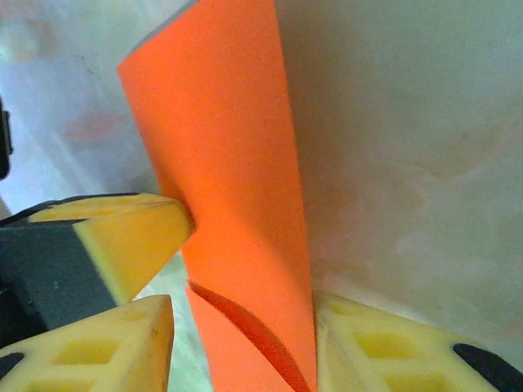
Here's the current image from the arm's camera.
the paper at (205, 86) sideways distance from gripper - Left 0.9 cm.
Wrist camera up/down from the gripper's centerline toward the paper at (205, 86) - Up.
gripper advance to level with the paper at (205, 86) - 4.5 cm.
